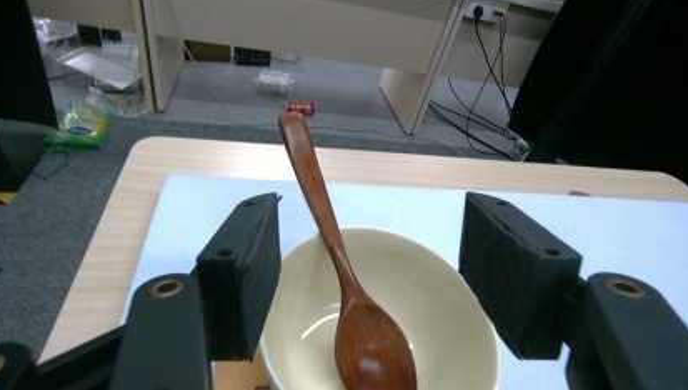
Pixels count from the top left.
The spoon at (x=312, y=175) is less than 20 inches from camera, true?
a: Yes
b: No
a

Can you tell how far the point at (x=530, y=189) is from the camera?
a: 37.7 inches
b: 18.4 inches
b

Checking: how far is the spoon at (x=312, y=175) from the point at (x=530, y=189)?
a: 14.4 inches
b: 8.2 inches
a

Find which of the point at (x=363, y=365) and the point at (x=512, y=340) lies farther from the camera.
a: the point at (x=512, y=340)
b: the point at (x=363, y=365)
b

